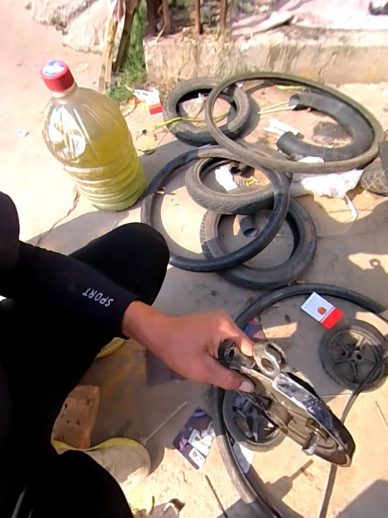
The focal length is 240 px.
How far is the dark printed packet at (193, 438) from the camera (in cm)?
57.8
